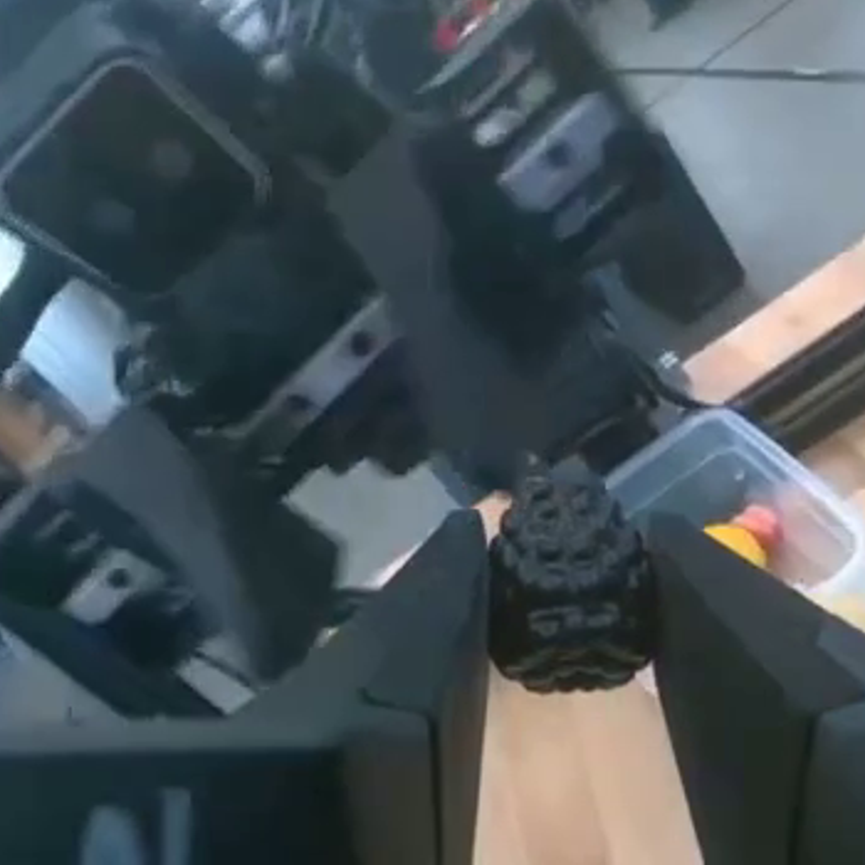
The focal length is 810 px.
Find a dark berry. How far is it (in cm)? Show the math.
Pixel: (567, 577)
Endpoints: (571, 691), (577, 471)
Size in pixels = sqrt((577 - 571)^2 + (691 - 471)^2) = 220 px
Physical size: about 2.7 cm
Distance = focal length * physical size / size in pixels = 810 * 2.7 / 220 = 9.9 cm
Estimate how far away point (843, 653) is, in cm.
6.4
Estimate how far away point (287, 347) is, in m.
0.193
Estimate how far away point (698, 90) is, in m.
4.045
